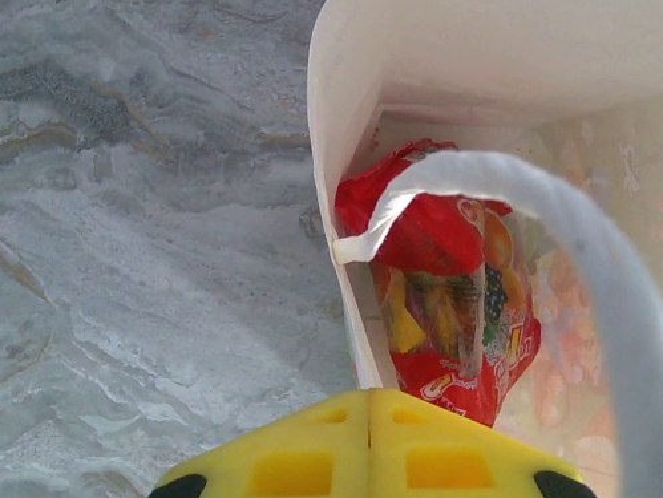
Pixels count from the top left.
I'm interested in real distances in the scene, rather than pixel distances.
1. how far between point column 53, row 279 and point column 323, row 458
32.2 centimeters.
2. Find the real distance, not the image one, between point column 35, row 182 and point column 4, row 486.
19.5 centimeters.
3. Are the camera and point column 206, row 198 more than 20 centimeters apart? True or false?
True.
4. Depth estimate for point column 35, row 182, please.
33.6 centimeters.
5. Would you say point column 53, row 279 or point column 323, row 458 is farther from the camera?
Point column 53, row 279.
